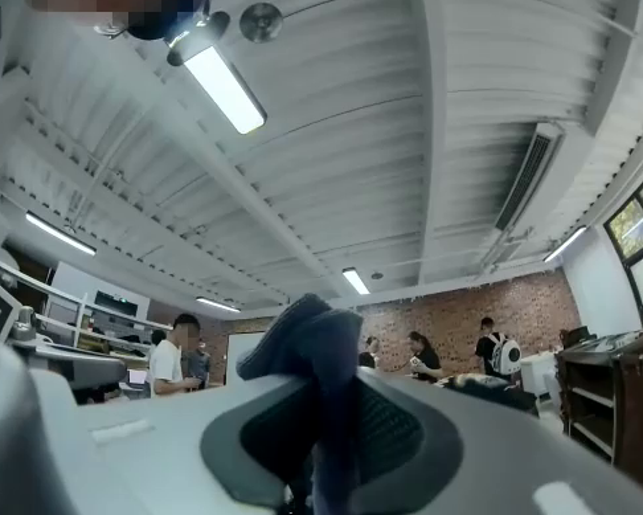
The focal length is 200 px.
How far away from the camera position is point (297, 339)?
0.318 feet

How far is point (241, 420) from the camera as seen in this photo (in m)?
0.052

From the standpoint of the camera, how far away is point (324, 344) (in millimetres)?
94

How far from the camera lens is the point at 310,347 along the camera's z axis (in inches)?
3.72

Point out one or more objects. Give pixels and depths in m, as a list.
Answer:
- cloth (311, 358): 0.094 m

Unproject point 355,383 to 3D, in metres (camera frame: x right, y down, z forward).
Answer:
(0.017, 0.065, 0.091)

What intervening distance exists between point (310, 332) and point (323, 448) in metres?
0.073

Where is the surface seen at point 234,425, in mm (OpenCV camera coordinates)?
(-28, 52, 49)

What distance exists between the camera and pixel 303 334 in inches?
3.81

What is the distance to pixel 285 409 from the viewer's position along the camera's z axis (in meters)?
0.070

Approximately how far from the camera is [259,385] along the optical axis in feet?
0.244

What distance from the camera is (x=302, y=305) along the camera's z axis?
103 millimetres
